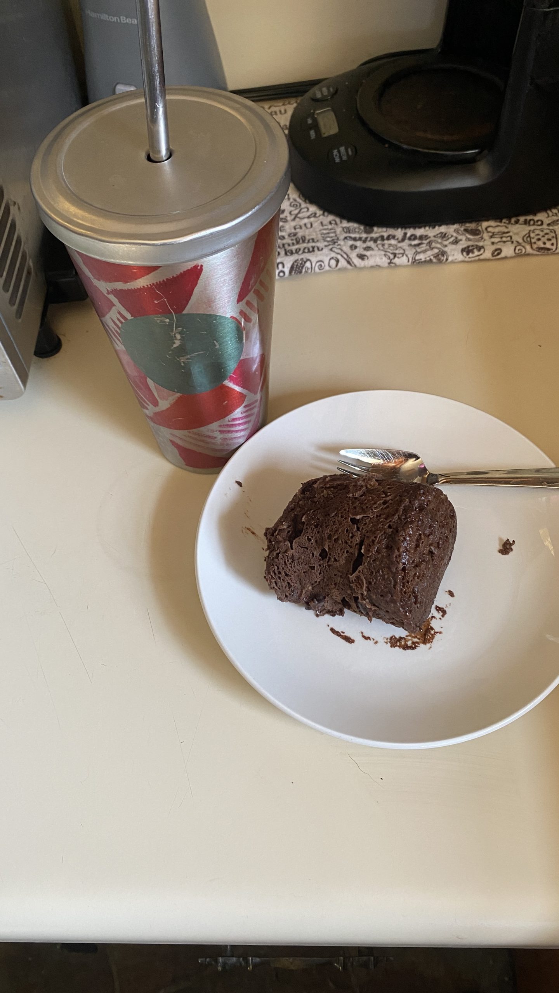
What's the depth of the plate rim in this frame?
363 millimeters.

The chocolate cake slice closer than the tumbler lid?
No.

Give me the depth of the spot at (136, 177).
338 millimeters.

I need the depth offset of the spot at (174, 479) relative to the spot at (446, 711), please.
102 millimeters.

What distance is there between the chocolate cake slice located at (362, 548) and the plate rim located at (287, 708)?
87 millimeters.

distance from camera to the spot at (526, 509)?
433 millimeters.

Estimate the true distance between the spot at (446, 711) and the tumbler lid located at (168, 192).
268 millimeters.

